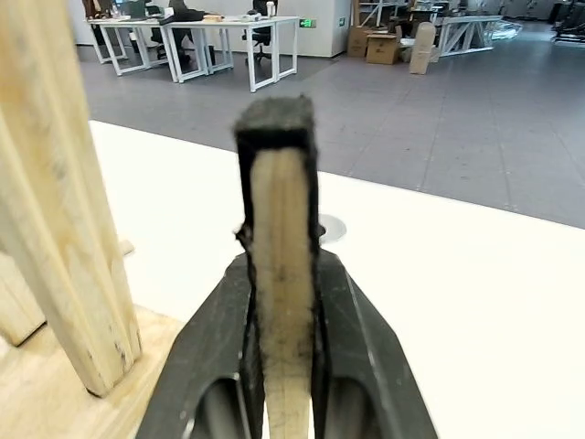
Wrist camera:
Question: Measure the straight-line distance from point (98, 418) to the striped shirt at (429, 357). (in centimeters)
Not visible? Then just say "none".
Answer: none

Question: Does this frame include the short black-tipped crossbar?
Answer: Yes

